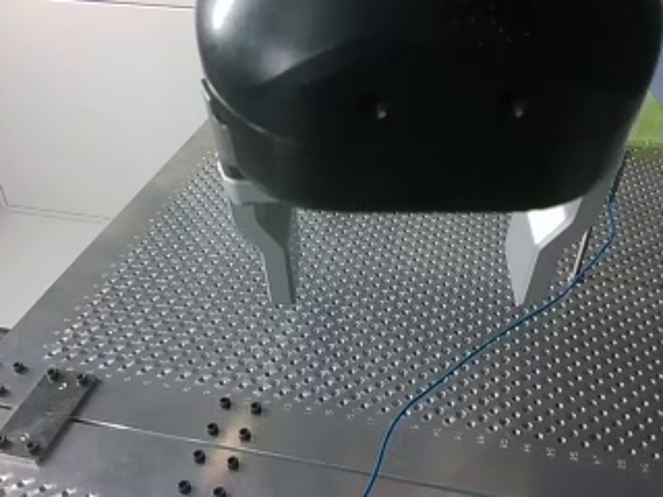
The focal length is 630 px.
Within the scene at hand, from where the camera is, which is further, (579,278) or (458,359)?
(579,278)

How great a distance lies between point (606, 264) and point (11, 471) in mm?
667

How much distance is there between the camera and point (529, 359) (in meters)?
0.632

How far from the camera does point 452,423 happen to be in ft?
1.864

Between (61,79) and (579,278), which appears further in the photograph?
(61,79)

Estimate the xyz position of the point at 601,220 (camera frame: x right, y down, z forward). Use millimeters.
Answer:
(365, -38, 839)

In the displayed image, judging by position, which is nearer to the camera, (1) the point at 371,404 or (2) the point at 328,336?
(1) the point at 371,404

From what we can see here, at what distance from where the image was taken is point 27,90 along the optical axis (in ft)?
6.005

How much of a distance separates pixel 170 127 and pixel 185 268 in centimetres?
112.6

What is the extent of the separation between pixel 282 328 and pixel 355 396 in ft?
0.400

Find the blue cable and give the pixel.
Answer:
(492,340)

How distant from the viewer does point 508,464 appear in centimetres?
53.2

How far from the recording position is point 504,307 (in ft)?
2.291

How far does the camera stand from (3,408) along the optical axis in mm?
587

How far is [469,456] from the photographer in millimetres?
539

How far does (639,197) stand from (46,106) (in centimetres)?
161.0

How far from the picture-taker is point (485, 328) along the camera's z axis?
0.672 meters

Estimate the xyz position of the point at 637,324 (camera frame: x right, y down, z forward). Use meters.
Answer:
(0.333, 0.082, 0.673)
